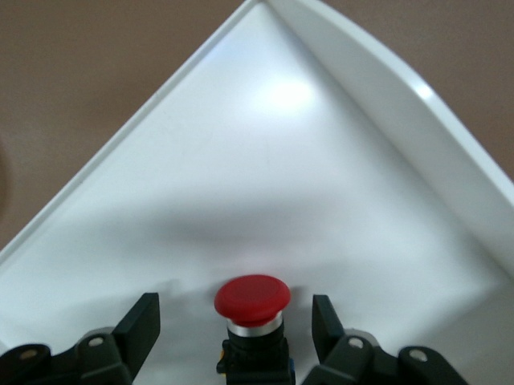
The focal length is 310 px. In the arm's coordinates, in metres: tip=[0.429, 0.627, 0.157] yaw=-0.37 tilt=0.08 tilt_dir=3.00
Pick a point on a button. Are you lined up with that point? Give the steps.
Button: pixel (251, 303)
Going straight down, the gripper lands at: (238, 306)
Error right in the image ≈ 0.007 m
Error up in the image ≈ 0.003 m
Image right, in the arm's axes = (cos(yaw), sin(yaw)) = (cos(-0.37), sin(-0.37)) = (0.932, -0.362)
Image up, in the arm's axes = (-sin(yaw), cos(yaw)) = (0.362, 0.932)
Move = error right × image right + error up × image up = 0.007 × (0.932, -0.362) + 0.003 × (0.362, 0.932) = (0.008, 0.000) m
Goal = tip + move = (0.429, 0.627) + (0.008, 0.000) = (0.437, 0.627) m
Distance to move = √(0.008² + 0.000²) = 0.008 m
Lined up (within 0.02 m)? 0.008 < 0.02, so yes
